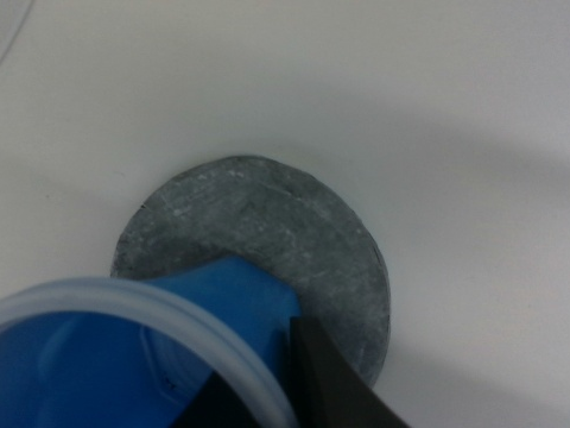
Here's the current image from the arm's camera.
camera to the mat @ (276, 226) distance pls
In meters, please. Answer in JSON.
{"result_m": 0.155}

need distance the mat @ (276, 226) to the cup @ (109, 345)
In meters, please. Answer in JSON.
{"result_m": 0.060}

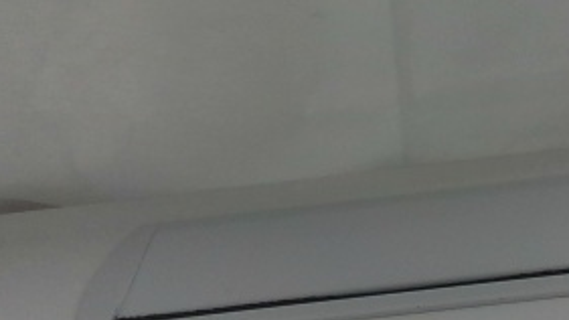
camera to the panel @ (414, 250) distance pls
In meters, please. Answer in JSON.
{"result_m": 0.479}

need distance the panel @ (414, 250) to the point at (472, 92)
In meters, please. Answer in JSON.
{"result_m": 0.135}

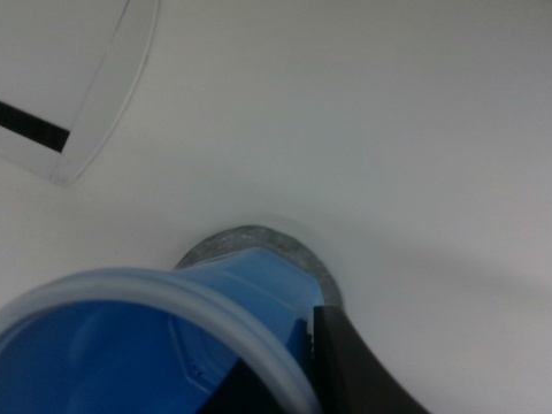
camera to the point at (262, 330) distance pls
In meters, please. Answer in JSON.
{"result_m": 0.101}

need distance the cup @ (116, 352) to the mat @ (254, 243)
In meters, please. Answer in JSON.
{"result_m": 0.103}

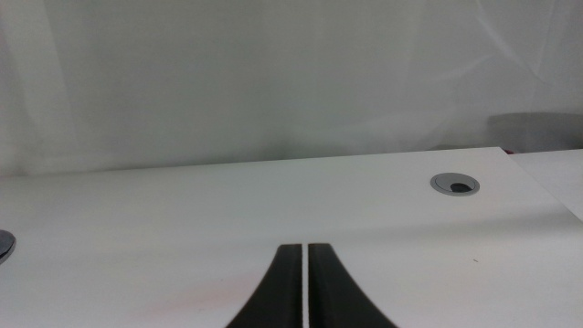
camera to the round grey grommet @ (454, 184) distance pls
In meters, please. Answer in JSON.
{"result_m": 0.511}

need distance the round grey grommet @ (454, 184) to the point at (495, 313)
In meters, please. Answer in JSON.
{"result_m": 0.211}

